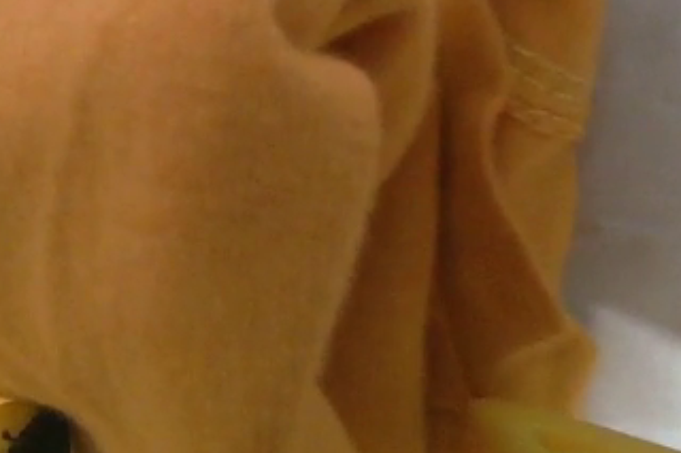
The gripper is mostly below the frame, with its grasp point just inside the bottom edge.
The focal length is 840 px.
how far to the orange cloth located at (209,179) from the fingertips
3.8cm from the fingertips.
